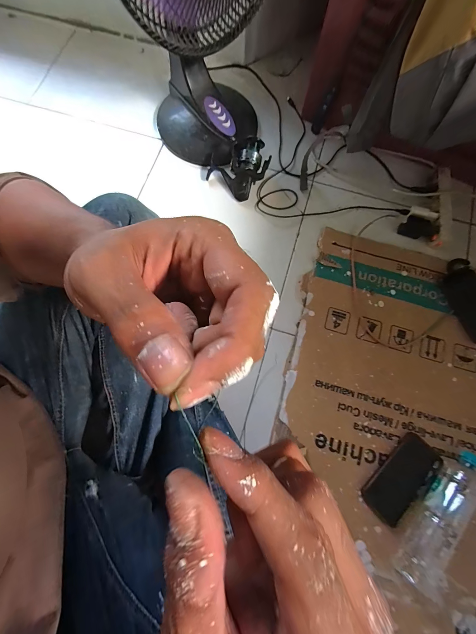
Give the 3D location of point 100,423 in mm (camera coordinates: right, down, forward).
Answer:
(-262, 204, 494)

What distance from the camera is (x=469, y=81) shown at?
351 mm

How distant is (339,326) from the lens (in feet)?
1.849

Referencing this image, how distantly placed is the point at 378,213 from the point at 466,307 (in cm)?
29.0

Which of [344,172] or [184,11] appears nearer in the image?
[184,11]

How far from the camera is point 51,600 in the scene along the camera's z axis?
241mm

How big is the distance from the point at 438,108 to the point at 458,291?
14.71 inches

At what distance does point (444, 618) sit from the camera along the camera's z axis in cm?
43.7

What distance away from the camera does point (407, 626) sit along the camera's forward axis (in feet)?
1.407

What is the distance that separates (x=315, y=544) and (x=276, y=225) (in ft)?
2.028

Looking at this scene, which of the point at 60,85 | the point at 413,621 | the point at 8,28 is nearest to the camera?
the point at 413,621

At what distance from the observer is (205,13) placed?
0.455 metres

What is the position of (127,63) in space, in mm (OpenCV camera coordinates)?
(-330, -756, 773)

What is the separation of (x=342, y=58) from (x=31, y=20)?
96.7 cm

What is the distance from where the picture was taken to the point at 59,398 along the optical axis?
0.344 metres

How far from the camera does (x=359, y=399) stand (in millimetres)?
528

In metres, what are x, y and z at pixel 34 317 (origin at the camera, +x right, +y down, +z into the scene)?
(-0.270, 0.000, 0.344)

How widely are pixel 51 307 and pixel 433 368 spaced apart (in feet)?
2.310

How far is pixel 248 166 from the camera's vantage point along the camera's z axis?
0.598m

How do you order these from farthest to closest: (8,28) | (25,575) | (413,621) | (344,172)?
(8,28) → (344,172) → (413,621) → (25,575)

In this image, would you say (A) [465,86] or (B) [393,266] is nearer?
(A) [465,86]

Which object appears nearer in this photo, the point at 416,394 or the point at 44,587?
the point at 44,587
